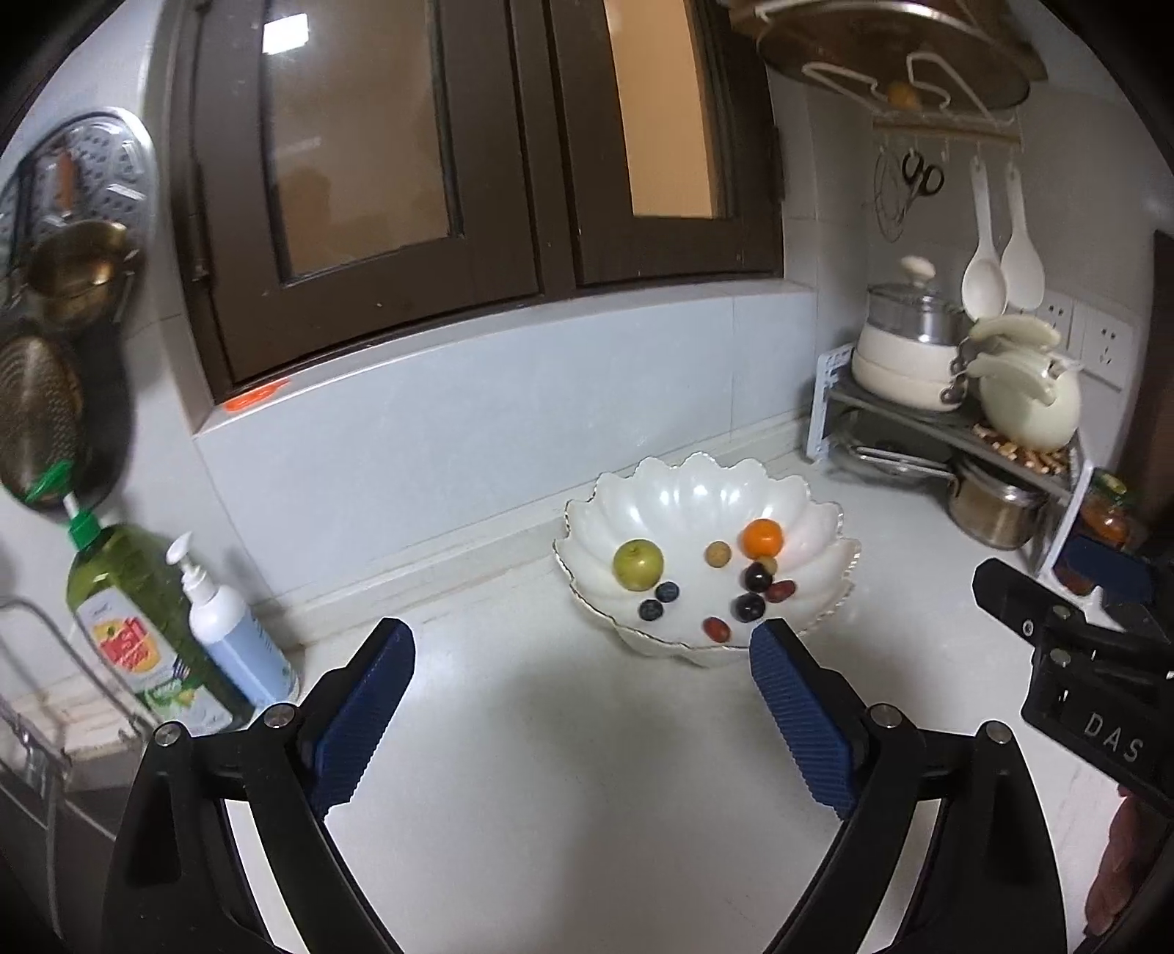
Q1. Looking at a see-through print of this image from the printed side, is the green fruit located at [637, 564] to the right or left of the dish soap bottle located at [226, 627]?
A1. Right

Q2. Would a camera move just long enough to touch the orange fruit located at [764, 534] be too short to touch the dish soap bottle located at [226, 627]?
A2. No

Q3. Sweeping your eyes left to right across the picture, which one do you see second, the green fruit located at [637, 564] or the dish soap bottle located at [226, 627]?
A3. The green fruit

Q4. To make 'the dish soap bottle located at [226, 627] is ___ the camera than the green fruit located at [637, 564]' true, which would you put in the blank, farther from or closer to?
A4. Closer to

